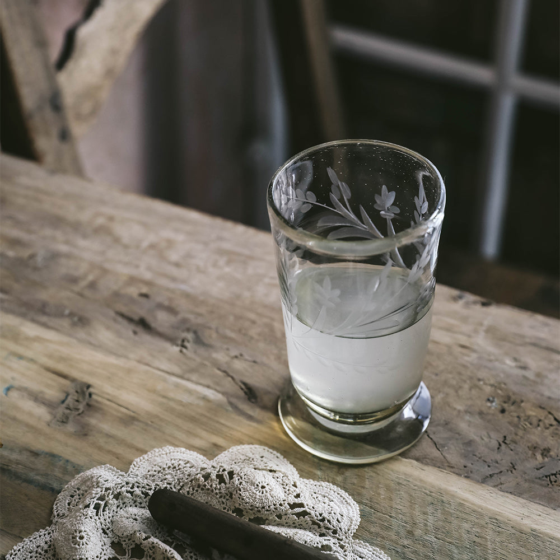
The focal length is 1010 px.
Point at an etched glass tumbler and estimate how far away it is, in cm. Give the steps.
Position in the image: (357, 294)
Edges: (357, 140), (357, 462)
Size in pixels = 462 - 140 = 322 px
Physical size ≈ 14.5 cm
Depth = focal length × physical size / size in pixels = 1010 × 14.5 / 322 = 45.5 cm
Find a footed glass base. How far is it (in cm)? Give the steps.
Position in the image: (351, 435)
Edges: (284, 427), (425, 429)
Size in pixels = √((425 - 284)² + (429 - 427)²) = 141 px
Physical size ≈ 6.8 cm
Depth = focal length × physical size / size in pixels = 1010 × 6.8 / 141 = 48.7 cm
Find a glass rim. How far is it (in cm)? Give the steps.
Position in the image: (355, 245)
Edges: (270, 214), (444, 206)
Size in pixels = √((444 - 270)² + (214 - 206)²) = 174 px
Physical size ≈ 7.1 cm
Depth = focal length × physical size / size in pixels = 1010 × 7.1 / 174 = 41.2 cm
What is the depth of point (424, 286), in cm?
44.2
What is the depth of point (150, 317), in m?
0.550
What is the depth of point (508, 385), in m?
0.506
